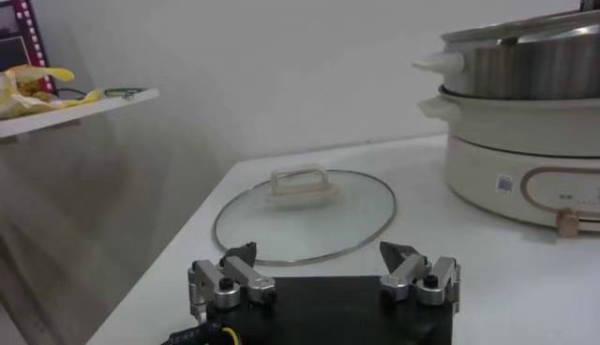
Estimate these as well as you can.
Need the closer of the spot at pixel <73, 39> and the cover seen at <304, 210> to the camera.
The cover seen at <304, 210>.
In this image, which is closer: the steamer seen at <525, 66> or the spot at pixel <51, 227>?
The steamer seen at <525, 66>.
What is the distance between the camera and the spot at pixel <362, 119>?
~734 millimetres.
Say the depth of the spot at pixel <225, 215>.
~518 millimetres.
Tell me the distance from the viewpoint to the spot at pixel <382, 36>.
~662 millimetres.
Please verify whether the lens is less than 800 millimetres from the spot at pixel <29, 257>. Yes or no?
No.
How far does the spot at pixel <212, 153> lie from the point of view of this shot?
~805 millimetres.
